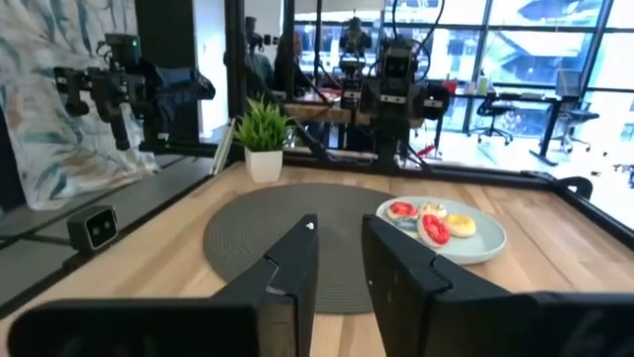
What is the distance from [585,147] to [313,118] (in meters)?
3.788

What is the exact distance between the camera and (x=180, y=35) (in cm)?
307.4

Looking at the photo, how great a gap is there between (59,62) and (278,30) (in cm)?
161.8

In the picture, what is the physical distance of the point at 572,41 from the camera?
3.682 meters

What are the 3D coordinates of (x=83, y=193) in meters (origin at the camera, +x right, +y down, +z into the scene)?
(-1.863, 0.140, 2.567)

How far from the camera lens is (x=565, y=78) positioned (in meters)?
3.754

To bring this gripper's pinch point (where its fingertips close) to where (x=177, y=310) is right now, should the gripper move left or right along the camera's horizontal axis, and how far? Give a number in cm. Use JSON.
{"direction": "left", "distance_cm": 2.5}

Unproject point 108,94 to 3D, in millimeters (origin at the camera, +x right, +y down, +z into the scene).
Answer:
(-416, -164, 643)

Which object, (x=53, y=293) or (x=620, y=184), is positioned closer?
(x=53, y=293)

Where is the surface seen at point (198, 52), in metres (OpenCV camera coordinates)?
(-1.202, -1.278, 3.301)

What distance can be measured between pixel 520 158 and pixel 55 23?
14.179ft

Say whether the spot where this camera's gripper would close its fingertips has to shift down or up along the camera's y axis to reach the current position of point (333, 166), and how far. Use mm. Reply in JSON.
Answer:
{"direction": "up", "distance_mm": 43}

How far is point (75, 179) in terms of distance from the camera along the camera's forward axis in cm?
249.8

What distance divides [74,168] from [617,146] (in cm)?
544.5

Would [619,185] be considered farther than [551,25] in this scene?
No

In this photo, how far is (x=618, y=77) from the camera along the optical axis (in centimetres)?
362.9

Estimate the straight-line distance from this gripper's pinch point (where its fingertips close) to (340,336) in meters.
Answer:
0.231

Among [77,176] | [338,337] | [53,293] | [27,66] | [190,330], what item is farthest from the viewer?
[77,176]

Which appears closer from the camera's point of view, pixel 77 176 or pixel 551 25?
pixel 77 176

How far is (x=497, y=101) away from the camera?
151.11 inches

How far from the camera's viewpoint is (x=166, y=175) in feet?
2.271

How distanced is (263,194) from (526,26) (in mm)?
4445

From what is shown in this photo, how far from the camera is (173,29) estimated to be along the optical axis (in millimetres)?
3027

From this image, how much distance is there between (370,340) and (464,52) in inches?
171.49

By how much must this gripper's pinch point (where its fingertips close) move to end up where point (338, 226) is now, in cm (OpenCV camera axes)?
(2.5, 5.9, 39.2)

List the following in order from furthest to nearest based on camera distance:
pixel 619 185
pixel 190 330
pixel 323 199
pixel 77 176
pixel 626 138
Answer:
pixel 626 138 > pixel 619 185 > pixel 77 176 > pixel 323 199 > pixel 190 330

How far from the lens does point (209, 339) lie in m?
0.034
